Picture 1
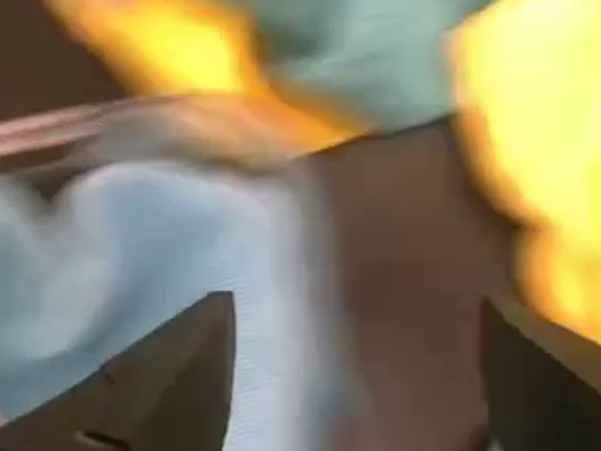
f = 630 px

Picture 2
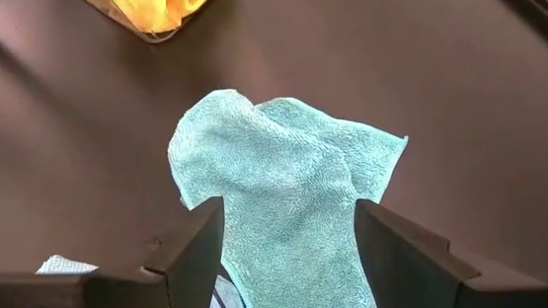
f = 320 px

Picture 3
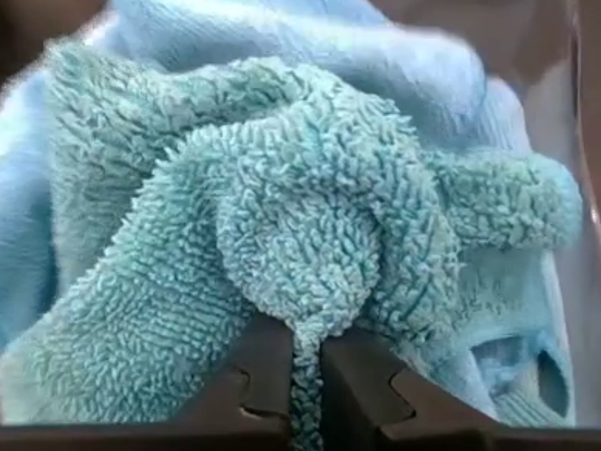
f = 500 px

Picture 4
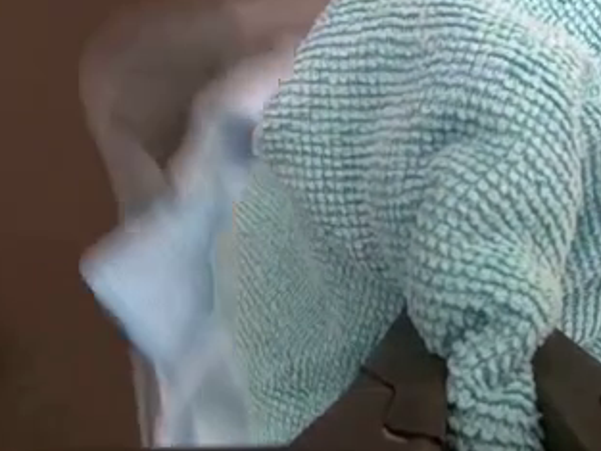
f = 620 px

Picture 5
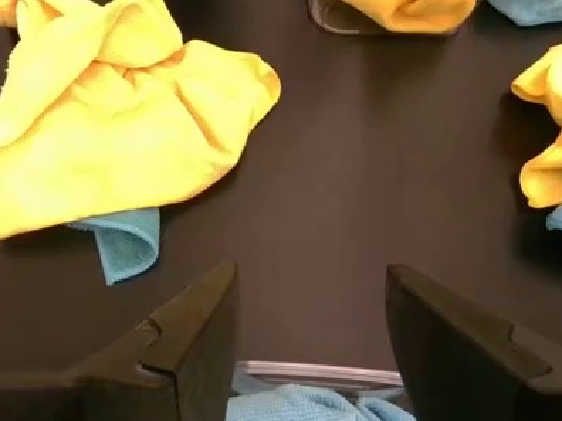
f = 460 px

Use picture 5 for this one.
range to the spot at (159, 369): 5.9 centimetres.
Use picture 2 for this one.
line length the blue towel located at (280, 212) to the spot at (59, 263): 16.9 centimetres.
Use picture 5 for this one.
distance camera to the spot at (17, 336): 28.6 centimetres.
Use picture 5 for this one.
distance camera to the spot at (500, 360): 6.4 centimetres.
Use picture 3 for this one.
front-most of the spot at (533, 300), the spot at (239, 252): The spot at (239, 252).
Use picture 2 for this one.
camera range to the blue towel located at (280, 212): 28.5 centimetres.
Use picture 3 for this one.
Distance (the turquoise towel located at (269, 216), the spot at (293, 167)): 1.0 centimetres.
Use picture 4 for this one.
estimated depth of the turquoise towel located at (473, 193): 8.7 centimetres.
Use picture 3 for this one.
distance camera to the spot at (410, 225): 9.5 centimetres.
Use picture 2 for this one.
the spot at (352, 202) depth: 28.0 centimetres.
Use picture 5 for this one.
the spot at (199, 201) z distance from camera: 33.8 centimetres.
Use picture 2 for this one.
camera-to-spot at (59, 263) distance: 17.5 centimetres.
